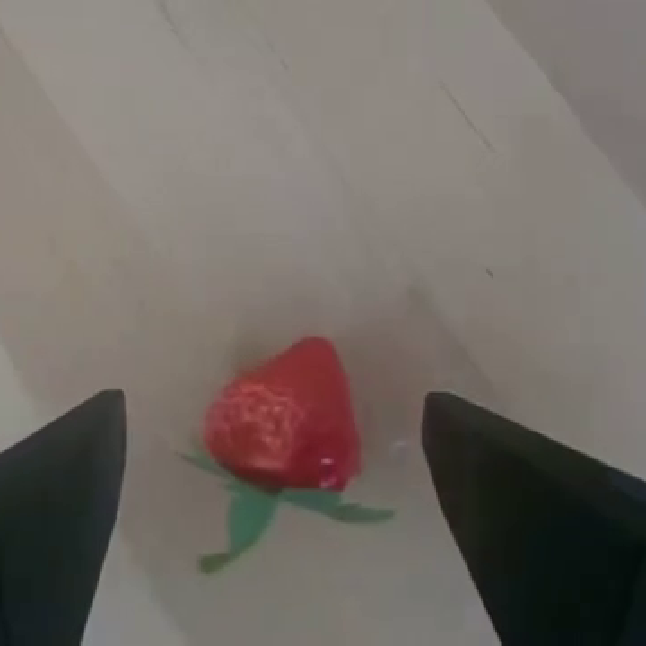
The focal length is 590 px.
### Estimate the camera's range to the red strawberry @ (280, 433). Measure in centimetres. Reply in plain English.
Measured from the camera, the red strawberry @ (280, 433) is 10.8 cm away.

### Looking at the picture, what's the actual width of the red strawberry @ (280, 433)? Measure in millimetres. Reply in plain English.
The red strawberry @ (280, 433) is roughly 29 mm across.

